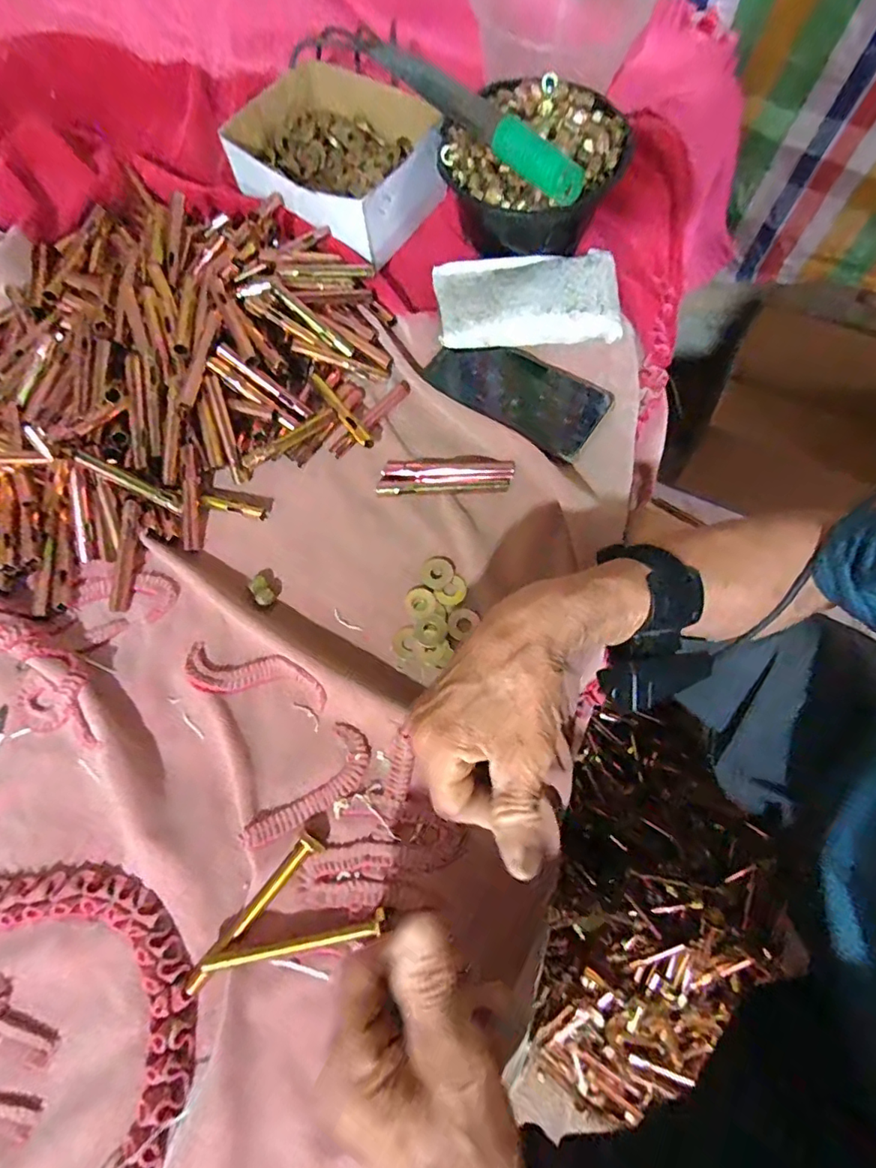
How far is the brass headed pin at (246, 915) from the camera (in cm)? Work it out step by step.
Endpoints: (315, 836), (184, 988)
Actual size ~ 12.0 cm
Size in pixels = sqrt((315 - 184)**2 + (988 - 836)**2) = 201 px
Focal length ~ 540 px
Depth = focal length * actual size / size in pixels = 540 * 12.0 / 201 = 32.2 cm
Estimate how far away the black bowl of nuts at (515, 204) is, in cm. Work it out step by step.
Endpoints: (438, 156), (632, 156)
Actual size ~ 17.7 cm
Size in pixels = 632 - 438 = 194 px
Depth = focal length * actual size / size in pixels = 540 * 17.7 / 194 = 49.3 cm
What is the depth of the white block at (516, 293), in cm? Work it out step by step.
Endpoints: (438, 310), (619, 295)
Actual size ~ 16.1 cm
Size in pixels = sqrt((619 - 438)**2 + (310 - 295)**2) = 182 px
Depth = focal length * actual size / size in pixels = 540 * 16.1 / 182 = 47.8 cm
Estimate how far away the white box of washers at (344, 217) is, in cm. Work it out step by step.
Endpoints: (249, 100), (438, 206)
Actual size ~ 20.3 cm
Size in pixels = sqrt((438 - 249)**2 + (206 - 100)**2) = 217 px
Depth = focal length * actual size / size in pixels = 540 * 20.3 / 217 = 50.5 cm
